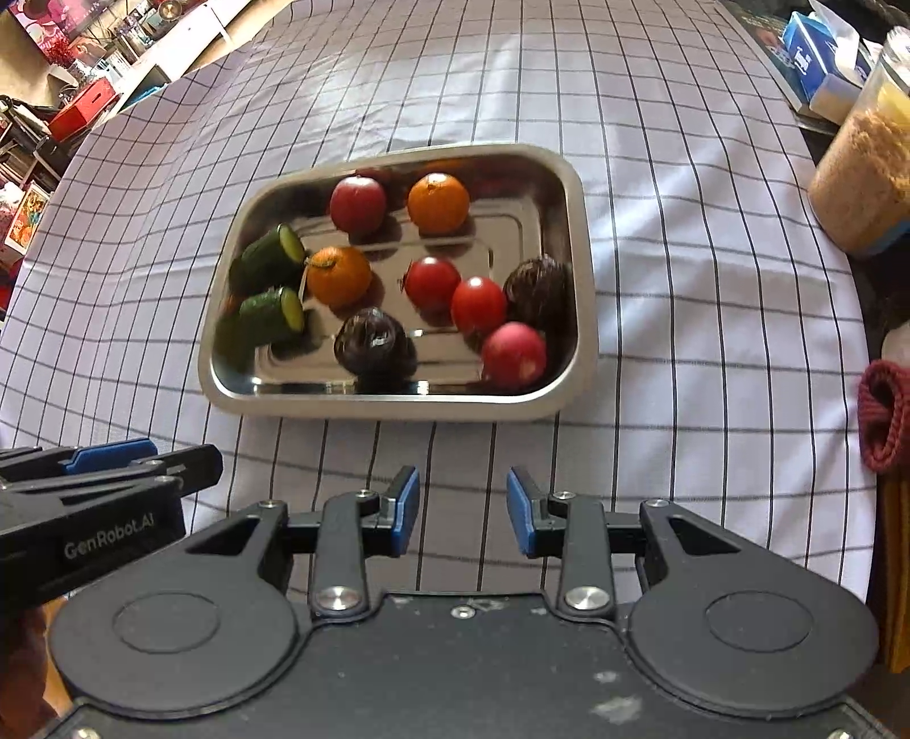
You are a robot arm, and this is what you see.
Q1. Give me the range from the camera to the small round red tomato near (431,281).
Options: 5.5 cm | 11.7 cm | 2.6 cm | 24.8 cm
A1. 24.8 cm

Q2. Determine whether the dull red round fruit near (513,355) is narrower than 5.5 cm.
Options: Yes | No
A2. Yes

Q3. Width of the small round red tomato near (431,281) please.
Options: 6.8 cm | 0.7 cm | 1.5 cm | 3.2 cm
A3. 3.2 cm

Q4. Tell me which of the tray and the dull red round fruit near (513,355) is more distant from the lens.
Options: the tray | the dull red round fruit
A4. the tray

